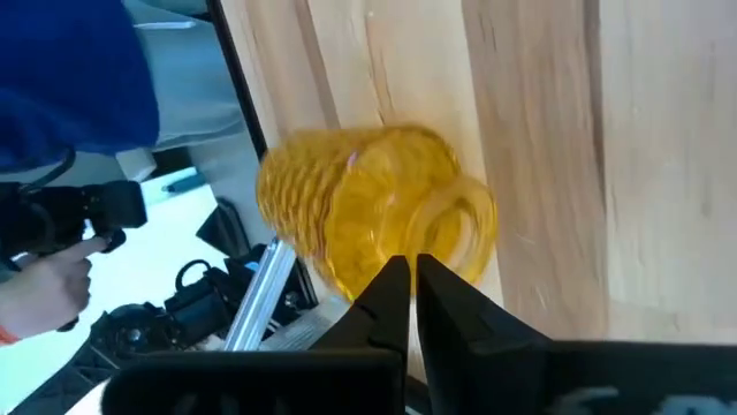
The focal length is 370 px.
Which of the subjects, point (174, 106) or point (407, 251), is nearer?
point (407, 251)

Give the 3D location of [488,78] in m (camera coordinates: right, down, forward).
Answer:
(0.042, -0.047, 0.137)

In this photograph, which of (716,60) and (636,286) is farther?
(636,286)

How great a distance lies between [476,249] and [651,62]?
8.4 cm

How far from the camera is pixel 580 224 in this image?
0.13 meters

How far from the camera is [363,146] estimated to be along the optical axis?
145 millimetres

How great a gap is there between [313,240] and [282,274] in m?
0.17

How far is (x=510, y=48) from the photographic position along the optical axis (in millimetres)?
128

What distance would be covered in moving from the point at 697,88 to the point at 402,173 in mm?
89

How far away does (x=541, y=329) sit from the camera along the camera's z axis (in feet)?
0.54

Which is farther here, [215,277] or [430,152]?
[215,277]

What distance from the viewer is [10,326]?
357 mm

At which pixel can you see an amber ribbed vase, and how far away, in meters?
(357, 214), 0.138 meters

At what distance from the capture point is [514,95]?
133 mm

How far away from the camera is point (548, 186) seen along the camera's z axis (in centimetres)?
13.7

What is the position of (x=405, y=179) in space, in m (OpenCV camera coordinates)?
(0.011, -0.011, 0.144)

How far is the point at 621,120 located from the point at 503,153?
4.1 centimetres

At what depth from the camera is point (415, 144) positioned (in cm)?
15.3
